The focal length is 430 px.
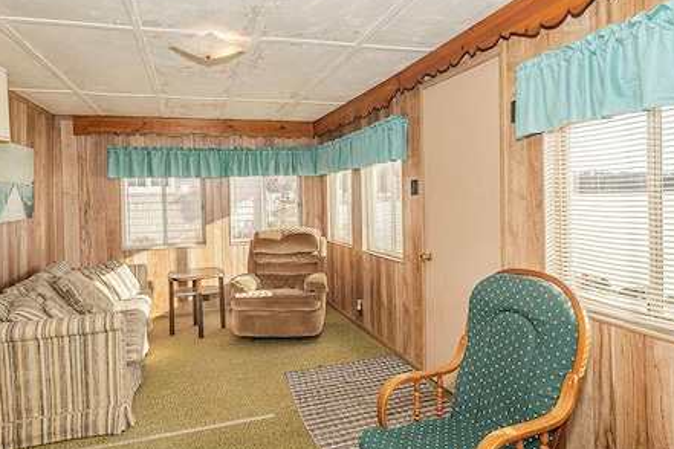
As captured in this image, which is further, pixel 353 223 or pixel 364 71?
pixel 353 223

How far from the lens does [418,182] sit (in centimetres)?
353

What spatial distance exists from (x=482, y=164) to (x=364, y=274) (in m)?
2.32

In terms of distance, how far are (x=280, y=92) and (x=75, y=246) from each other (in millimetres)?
3122

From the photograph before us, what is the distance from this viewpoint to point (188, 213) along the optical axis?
5.56 metres

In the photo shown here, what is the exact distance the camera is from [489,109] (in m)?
2.61

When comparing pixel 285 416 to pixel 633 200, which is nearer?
pixel 633 200

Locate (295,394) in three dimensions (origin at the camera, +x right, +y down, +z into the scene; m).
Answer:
(-0.31, 1.26, 3.25)

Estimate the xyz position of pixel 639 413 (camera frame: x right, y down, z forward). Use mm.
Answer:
(1215, 756, 1801)

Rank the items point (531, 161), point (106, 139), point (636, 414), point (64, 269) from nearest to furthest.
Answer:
point (636, 414), point (531, 161), point (64, 269), point (106, 139)

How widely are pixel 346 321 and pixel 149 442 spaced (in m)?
2.80

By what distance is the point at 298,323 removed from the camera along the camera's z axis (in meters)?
4.38

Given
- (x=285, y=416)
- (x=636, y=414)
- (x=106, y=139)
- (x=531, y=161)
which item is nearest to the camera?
(x=636, y=414)

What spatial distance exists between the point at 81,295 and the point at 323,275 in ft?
7.24

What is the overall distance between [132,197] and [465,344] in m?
4.63

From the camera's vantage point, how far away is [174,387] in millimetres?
3385

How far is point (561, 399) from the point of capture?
62.9 inches

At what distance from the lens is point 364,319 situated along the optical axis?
15.6ft

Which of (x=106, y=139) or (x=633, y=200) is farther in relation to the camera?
(x=106, y=139)

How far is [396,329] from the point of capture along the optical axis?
401cm

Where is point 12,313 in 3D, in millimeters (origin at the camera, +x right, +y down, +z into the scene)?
(-1989, 545, 2633)

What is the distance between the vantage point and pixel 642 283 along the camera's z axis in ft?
5.95

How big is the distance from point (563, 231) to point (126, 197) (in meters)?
4.89
